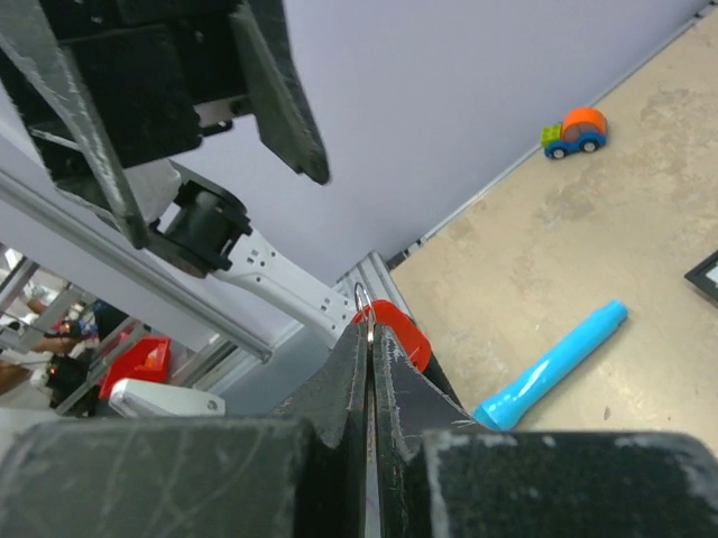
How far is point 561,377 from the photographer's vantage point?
56.9 centimetres

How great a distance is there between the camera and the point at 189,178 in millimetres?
525

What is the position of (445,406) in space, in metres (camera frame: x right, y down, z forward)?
(0.015, 0.024, 0.085)

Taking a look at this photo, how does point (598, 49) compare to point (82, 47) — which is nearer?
point (82, 47)

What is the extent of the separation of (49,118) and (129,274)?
68.2 cm

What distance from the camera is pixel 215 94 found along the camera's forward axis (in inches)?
8.36

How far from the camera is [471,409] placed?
0.638 m

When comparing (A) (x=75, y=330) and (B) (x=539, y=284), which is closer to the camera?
(B) (x=539, y=284)

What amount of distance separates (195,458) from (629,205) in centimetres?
74.4

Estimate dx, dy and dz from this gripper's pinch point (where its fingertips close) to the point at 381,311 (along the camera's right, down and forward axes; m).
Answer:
(0.027, 0.026, 0.481)

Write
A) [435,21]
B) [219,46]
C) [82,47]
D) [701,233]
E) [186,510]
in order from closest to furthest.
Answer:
[186,510], [82,47], [219,46], [701,233], [435,21]

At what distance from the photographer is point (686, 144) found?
66.2 cm

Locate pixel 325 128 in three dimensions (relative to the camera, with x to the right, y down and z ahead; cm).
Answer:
(-5.3, -22.6, 78.9)

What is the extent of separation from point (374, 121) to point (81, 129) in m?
0.696

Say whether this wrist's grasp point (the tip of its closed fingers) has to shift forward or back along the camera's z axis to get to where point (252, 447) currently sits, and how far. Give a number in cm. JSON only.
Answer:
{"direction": "back", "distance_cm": 11.5}

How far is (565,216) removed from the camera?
0.720 m

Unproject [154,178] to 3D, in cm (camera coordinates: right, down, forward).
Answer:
(-18.6, -8.2, 45.0)

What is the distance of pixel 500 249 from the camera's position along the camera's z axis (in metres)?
0.765

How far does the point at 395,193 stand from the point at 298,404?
2.697ft

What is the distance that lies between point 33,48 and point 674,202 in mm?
697

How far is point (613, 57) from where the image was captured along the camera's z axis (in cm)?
84.2

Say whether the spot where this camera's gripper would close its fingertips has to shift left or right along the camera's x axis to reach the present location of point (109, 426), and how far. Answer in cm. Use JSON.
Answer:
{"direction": "left", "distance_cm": 2.1}

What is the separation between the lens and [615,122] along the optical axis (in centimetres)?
76.6

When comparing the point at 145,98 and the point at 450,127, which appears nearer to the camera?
the point at 145,98

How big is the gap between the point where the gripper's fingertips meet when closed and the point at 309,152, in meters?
0.069

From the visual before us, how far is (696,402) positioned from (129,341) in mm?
1434

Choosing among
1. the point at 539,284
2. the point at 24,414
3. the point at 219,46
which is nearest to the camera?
the point at 219,46
